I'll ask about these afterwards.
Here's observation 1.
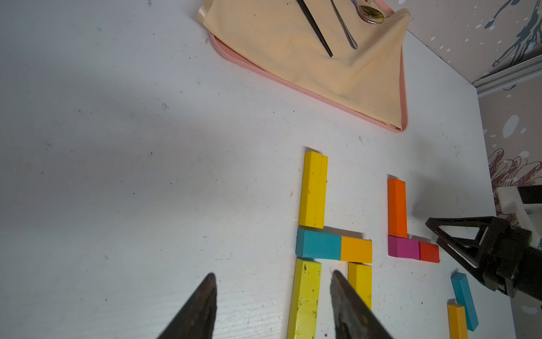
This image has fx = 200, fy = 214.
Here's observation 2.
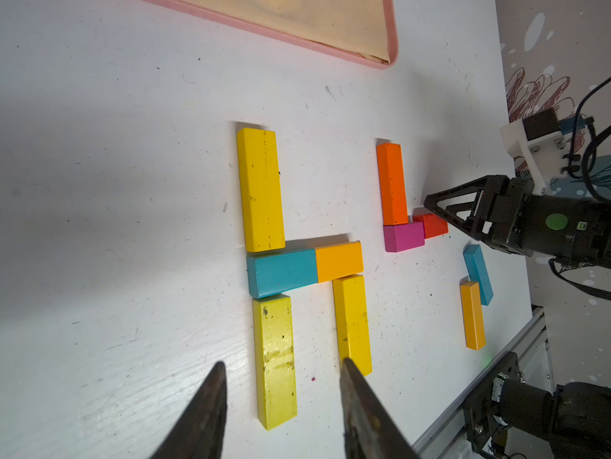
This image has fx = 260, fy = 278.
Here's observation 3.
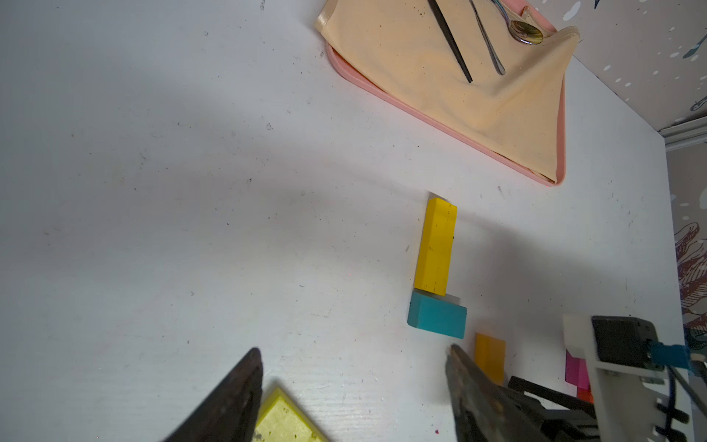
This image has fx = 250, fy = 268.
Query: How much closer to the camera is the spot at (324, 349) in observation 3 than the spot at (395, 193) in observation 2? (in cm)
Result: 10.4
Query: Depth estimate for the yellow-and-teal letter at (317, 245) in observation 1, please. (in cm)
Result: 23.8
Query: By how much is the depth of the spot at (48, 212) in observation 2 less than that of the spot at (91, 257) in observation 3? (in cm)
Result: 2.5
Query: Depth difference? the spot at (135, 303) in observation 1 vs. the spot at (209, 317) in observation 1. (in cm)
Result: 8.1
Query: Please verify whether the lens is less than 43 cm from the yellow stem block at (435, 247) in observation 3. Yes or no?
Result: Yes.
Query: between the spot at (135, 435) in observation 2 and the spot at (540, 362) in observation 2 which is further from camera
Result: spot at (540, 362) in observation 2
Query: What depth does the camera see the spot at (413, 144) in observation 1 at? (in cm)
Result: 40.2
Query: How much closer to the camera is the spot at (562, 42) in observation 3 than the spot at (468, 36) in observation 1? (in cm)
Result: 16.5
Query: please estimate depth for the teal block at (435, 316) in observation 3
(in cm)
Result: 23.6
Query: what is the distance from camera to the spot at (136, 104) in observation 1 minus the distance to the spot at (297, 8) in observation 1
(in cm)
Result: -11.3
